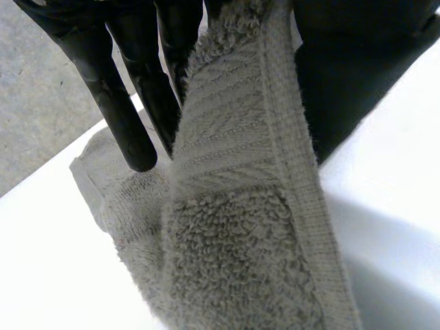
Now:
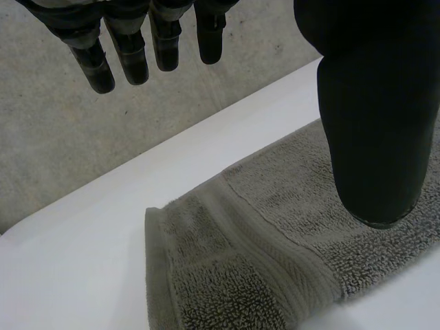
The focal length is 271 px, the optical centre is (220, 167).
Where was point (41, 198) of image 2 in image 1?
out of view
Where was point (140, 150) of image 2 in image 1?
[88, 123]
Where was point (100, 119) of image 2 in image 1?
[32, 95]
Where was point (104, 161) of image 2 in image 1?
[49, 142]
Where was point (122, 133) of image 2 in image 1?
[62, 108]
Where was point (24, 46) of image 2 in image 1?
out of view
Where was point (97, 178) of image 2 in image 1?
[45, 163]
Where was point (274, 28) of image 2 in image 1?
out of view
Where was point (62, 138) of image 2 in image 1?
out of view
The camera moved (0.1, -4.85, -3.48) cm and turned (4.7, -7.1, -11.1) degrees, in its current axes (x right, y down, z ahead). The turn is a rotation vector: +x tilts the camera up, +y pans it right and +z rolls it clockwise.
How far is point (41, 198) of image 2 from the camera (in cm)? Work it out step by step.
Match in image 1: out of view, so can't triangulate
Depth by eye ~ 58.8 cm
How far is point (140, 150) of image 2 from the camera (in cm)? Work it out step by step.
Match in image 1: (88, 123)
Lens distortion: small
With the camera's turn undone = (88, 123) rotated by (-4.7, 7.1, 11.1) degrees = (137, 127)
Shift in y = 127 - 150 = -23 px
Pixels from centre = 127 - 167 = -40 px
Depth = (focal length * move down - pixels from centre * move ahead) / shift = (271 * (-4.85) - (-40) * (-3.48)) / (-23) = (-1314.35 - 139.2) / (-23) = -1453.55 / (-23) = 63.2 cm
